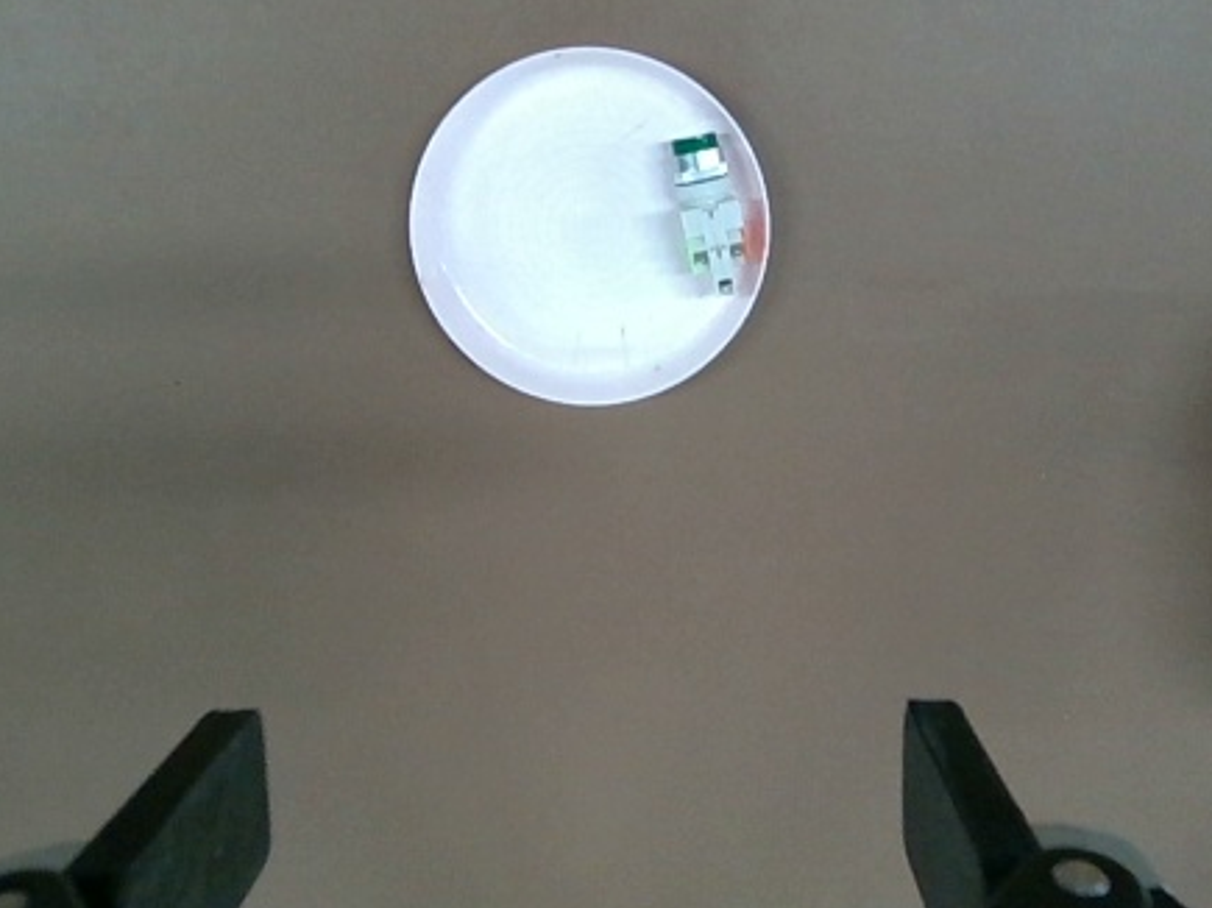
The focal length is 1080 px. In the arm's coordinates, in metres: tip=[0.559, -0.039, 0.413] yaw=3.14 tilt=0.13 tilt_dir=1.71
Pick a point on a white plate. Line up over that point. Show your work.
White plate: pixel (555, 277)
Spot straight below the gripper: (626, 263)
Gap right in the picture ≈ -0.038 m
Gap up in the picture ≈ -0.007 m
Picture right, in the arm's axes = (cos(yaw), sin(yaw)) = (cos(3.14), sin(3.14)) = (-1.000, 0.002)
Picture up, in the arm's axes = (-sin(yaw), cos(yaw)) = (-0.002, -1.000)
Move = gap right · picture right + gap up · picture up = -0.038 · (-1.000, 0.002) + (-0.007) · (-0.002, -1.000) = (0.038, 0.007) m
Target = tip + move = (0.559, -0.039) + (0.038, 0.007) = (0.597, -0.032) m
Distance to move = √(0.038² + 0.007²) = 0.039 m
Lined up to begin with (within 0.02 m)? 0.039 ≥ 0.02, so no
